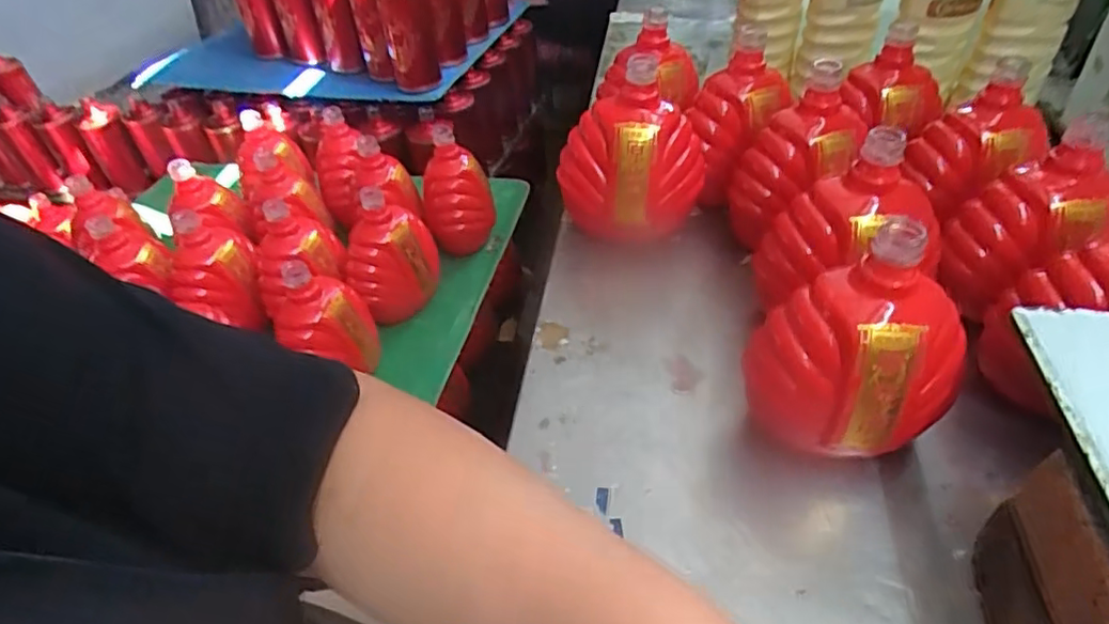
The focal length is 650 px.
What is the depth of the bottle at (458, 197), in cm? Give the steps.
Edge pixels: (442, 121), (467, 255)
Real span ≈ 18.9 cm
Span in the image = √((467 − 442)² + (255 − 121)²) = 136 px
Distance from the camera = focal length × real span / span in the image = 650 × 18.9 / 136 = 90.3 cm
